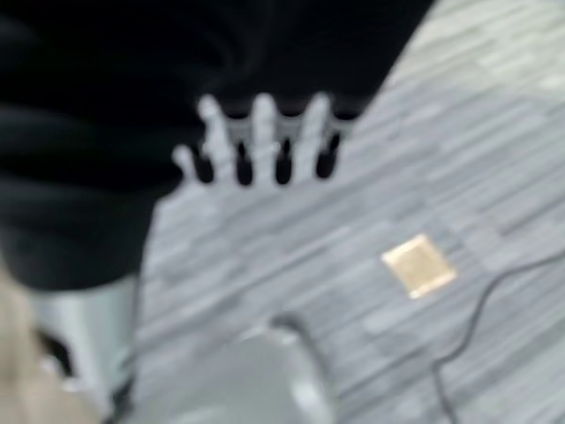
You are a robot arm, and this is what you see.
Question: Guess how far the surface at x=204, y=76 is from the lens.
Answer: 2.6 inches

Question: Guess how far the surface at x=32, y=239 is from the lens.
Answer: 4.1 inches

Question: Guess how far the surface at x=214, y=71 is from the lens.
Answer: 2.6 inches

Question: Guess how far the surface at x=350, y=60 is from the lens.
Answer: 3.1 inches

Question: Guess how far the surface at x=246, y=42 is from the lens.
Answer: 2.6 inches

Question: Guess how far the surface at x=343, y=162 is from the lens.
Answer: 26.8 inches

